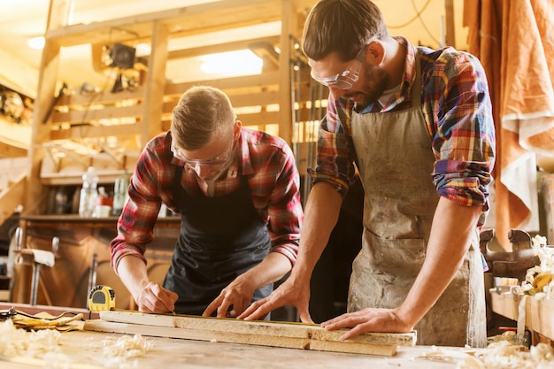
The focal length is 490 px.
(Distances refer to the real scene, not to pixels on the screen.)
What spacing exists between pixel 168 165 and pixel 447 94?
112 centimetres

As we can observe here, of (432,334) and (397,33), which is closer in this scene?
(432,334)

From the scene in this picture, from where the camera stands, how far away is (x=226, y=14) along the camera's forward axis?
4.10 m

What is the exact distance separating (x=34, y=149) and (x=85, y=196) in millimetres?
759

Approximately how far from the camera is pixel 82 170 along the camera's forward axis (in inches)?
175

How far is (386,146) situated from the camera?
5.39 ft

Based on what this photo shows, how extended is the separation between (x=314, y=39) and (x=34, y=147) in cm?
393

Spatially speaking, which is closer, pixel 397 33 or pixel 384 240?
pixel 384 240

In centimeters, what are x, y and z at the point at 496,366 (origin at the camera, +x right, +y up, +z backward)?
(44, -37, -98)

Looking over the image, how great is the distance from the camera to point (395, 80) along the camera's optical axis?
151 cm

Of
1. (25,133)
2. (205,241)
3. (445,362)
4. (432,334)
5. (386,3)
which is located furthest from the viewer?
(25,133)

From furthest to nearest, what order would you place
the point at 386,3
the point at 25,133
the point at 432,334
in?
the point at 25,133 → the point at 386,3 → the point at 432,334

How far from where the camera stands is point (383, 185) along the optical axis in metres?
1.68

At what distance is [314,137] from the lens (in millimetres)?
3469

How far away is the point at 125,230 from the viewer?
2.05 meters

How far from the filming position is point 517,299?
148 centimetres

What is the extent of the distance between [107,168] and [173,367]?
146 inches

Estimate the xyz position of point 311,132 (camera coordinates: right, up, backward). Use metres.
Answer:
(0.25, 0.38, -3.54)

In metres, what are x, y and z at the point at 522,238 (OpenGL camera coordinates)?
(0.83, -0.18, -1.65)

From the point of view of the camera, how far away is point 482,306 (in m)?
1.58

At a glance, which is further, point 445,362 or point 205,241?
point 205,241

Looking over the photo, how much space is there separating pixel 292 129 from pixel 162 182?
1703 millimetres

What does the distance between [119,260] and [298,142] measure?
1810 millimetres
